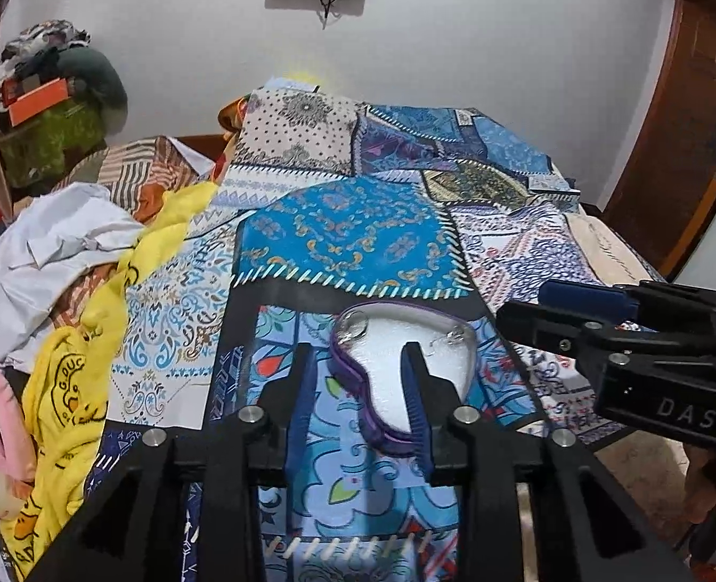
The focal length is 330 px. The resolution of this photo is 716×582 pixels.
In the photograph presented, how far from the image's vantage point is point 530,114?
1408 mm

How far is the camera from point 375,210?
14.65 inches

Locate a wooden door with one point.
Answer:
(679,139)

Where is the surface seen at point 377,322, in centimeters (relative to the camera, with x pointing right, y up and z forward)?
(1.4, -2.2, 23.2)

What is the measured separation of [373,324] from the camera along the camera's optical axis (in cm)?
23.1

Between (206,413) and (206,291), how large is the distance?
109 millimetres

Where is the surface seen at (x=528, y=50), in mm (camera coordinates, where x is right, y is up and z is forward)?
(851, 1175, 1135)

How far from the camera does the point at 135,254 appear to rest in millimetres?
345

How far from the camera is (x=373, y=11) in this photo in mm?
1012

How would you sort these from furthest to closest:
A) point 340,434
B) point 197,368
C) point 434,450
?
point 197,368 > point 340,434 > point 434,450

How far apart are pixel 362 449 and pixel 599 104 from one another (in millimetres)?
2192

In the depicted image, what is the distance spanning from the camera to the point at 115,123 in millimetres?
1154

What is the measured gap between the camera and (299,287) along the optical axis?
0.261 metres

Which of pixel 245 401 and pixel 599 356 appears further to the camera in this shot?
pixel 245 401

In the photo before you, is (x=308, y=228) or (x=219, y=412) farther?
(x=308, y=228)

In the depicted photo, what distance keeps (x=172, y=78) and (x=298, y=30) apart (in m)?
0.614

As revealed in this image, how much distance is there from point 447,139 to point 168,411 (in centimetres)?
79.7

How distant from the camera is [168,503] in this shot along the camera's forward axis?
5.1 cm
